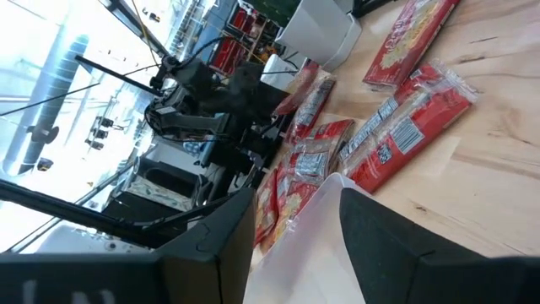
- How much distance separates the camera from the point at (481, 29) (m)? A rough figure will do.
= 0.28
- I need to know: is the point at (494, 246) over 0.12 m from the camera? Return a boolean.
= true
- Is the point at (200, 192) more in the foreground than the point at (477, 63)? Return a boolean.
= false
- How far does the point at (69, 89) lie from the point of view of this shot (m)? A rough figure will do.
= 3.72
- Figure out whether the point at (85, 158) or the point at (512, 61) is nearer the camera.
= point at (512, 61)
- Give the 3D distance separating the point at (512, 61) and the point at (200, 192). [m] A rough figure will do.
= 1.14
